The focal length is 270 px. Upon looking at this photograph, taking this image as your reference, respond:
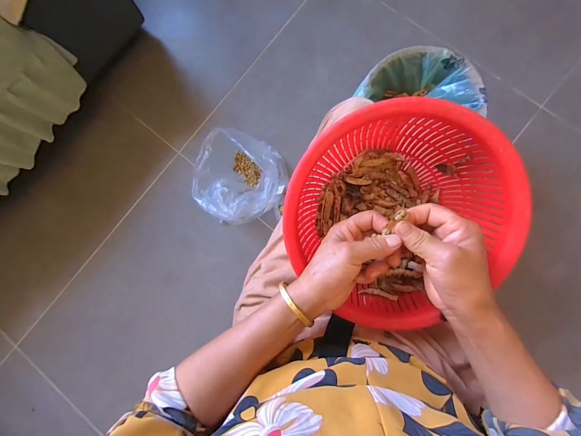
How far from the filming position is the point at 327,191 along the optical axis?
14.42 inches

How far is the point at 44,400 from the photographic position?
776 mm

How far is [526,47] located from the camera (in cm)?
79.3

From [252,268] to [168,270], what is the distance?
20.86 inches

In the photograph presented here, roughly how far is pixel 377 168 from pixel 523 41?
2.794ft

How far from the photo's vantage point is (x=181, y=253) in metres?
0.825

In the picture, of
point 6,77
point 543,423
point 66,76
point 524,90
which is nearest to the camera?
point 543,423

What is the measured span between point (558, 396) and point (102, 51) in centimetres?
116.5

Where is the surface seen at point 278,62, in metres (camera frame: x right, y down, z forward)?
(-0.035, -0.469, 0.806)

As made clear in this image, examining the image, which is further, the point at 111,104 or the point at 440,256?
the point at 111,104

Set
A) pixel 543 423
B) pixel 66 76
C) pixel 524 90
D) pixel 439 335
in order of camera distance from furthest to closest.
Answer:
pixel 524 90
pixel 66 76
pixel 439 335
pixel 543 423

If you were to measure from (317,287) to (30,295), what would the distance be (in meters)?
1.020

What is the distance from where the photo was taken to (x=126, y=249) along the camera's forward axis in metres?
0.825

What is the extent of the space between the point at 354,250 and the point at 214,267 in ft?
2.055

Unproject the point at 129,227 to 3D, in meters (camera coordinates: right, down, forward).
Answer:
(-0.496, 0.030, 0.825)

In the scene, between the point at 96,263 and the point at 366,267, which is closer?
the point at 366,267

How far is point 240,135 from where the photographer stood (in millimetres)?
730

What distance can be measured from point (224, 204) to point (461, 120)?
1.653 ft

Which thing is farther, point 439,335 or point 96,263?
point 96,263

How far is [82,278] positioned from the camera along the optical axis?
2.691 feet

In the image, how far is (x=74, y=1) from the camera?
0.667 m

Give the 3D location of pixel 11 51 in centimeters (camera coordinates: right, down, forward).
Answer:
(-62.0, -37.0, 59.7)

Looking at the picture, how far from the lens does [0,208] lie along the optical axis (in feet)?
2.516
